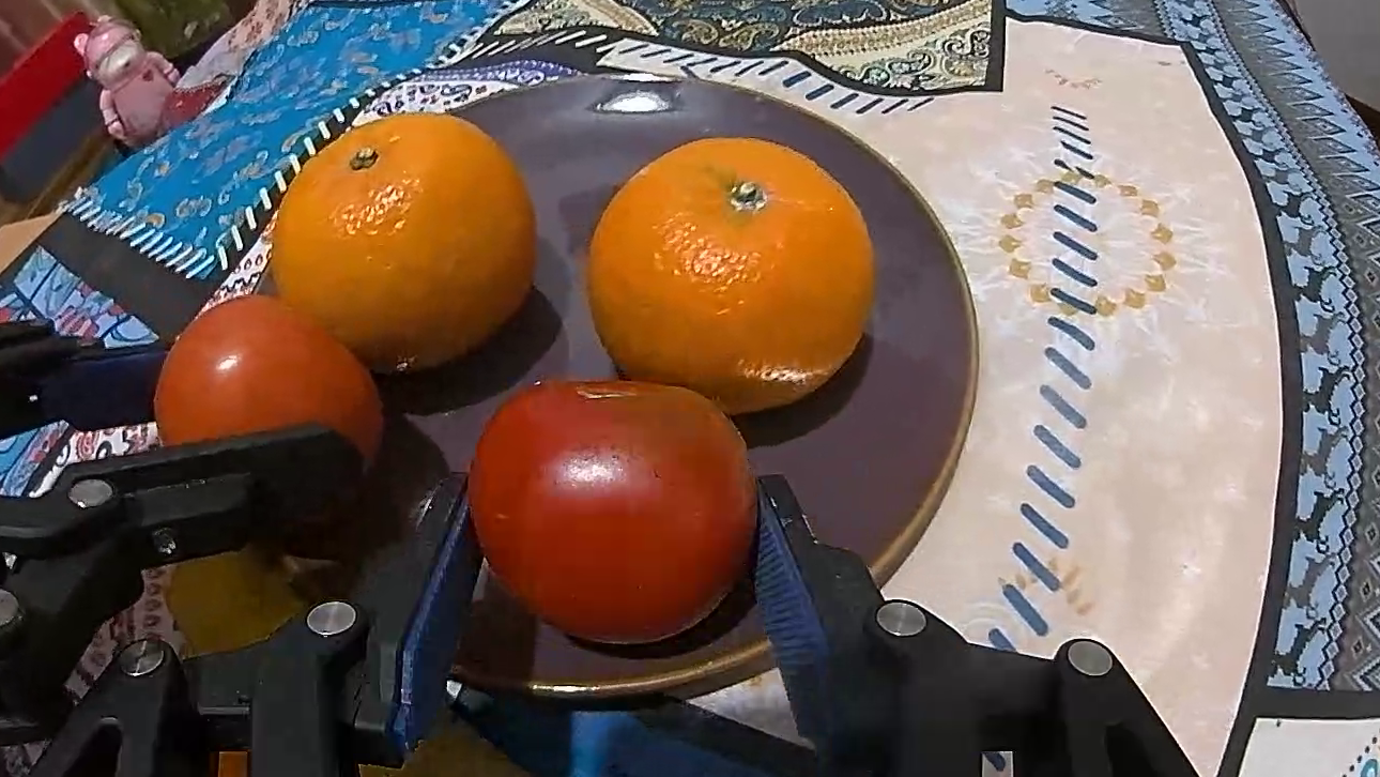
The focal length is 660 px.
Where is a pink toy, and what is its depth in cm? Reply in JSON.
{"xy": [136, 79], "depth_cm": 72.6}
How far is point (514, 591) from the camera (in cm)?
10.1
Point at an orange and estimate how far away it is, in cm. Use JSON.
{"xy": [731, 277], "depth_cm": 12.4}
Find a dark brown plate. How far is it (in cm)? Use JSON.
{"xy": [868, 452], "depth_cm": 13.3}
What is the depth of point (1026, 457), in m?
0.128
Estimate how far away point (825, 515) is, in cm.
12.7
